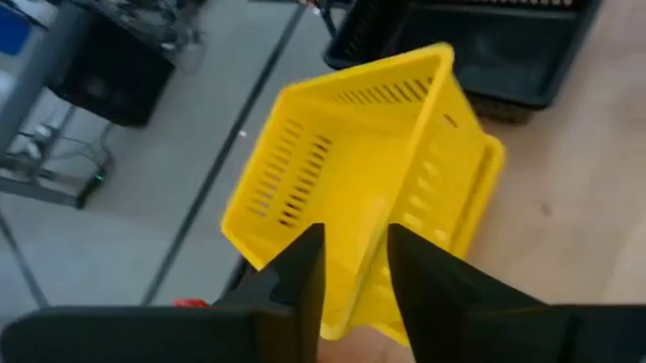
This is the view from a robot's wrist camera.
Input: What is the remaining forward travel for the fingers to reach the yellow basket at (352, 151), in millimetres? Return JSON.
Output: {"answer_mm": 141}
